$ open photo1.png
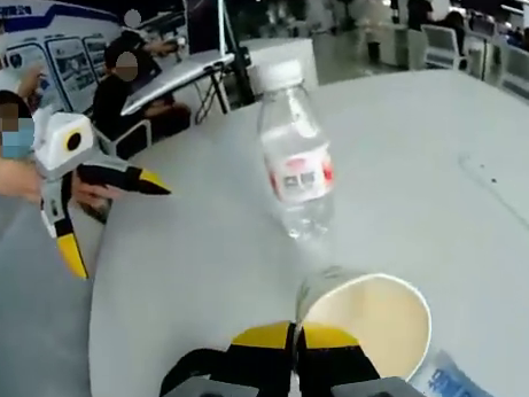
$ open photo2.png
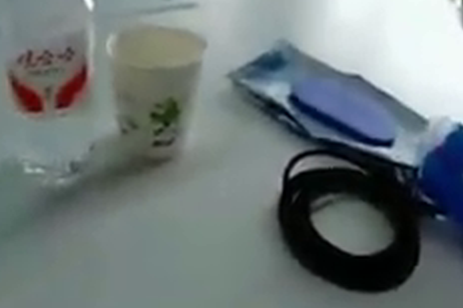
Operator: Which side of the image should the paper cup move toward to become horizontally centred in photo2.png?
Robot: right
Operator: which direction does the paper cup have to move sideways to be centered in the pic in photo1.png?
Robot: left
